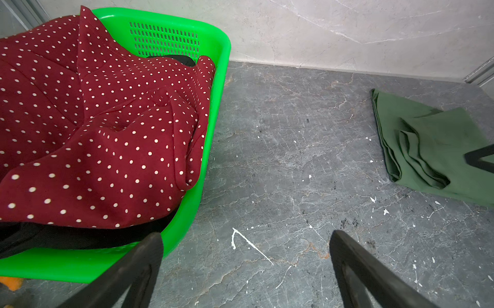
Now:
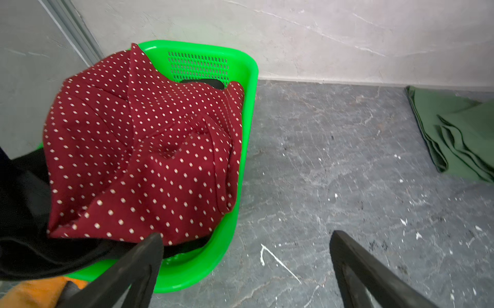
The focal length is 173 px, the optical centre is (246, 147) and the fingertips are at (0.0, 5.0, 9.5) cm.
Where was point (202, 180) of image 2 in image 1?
[159, 154]
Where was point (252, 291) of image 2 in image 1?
[221, 277]
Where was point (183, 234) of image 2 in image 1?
[135, 215]
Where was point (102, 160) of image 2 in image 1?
[40, 138]
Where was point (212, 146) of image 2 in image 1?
[172, 118]
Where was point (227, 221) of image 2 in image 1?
[189, 200]
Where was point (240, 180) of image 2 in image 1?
[205, 157]
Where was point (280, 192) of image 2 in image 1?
[254, 175]
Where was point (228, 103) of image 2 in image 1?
[197, 78]
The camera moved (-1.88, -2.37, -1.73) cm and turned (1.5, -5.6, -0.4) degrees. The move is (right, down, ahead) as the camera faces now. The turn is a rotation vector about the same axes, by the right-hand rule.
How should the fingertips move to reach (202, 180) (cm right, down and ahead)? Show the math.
Match in image 1: (159, 154)
Lens distortion: small
With the camera's turn undone = (159, 154) rotated by (-1.5, 5.6, 0.4) degrees = (179, 158)
Disparity in x = 179 − 202 = -23 px
Pixels from centre = 179 − 246 = -67 px
Depth = (focal length × move right − pixels from centre × move ahead) / disparity = (173 × (-1.88) − (-67) × (-1.73)) / (-23) = (-325.24 − 115.91) / (-23) = -441.15 / (-23) = 19.2 cm
Right of the camera ≈ -4.9 cm
Down from the camera ≈ 3.5 cm
Offset = (right, down, depth) − fingertips = (-4.9, 3.5, 19.2) − (0.0, 5.0, 9.5) = (-4.9, -1.5, 9.7) cm
Between the fingers? no
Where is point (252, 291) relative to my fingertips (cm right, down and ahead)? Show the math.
Match in image 1: (221, 277)
Lens distortion: small
With the camera's turn undone = (221, 277) rotated by (-1.5, 5.6, 0.4) degrees = (237, 283)
Disparity in x = 237 − 252 = -15 px
Pixels from centre = 237 − 246 = -9 px
Depth = (focal length × move right − pixels from centre × move ahead) / disparity = (173 × (-1.88) − (-9) × (-1.73)) / (-15) = (-325.24 − 15.57) / (-15) = -340.81 / (-15) = 22.7 cm
Right of the camera ≈ 0.7 cm
Down from the camera ≈ 17.9 cm
Offset = (right, down, depth) − fingertips = (0.7, 17.9, 22.7) − (0.0, 5.0, 9.5) = (0.7, 12.9, 13.2) cm
Between the fingers? no
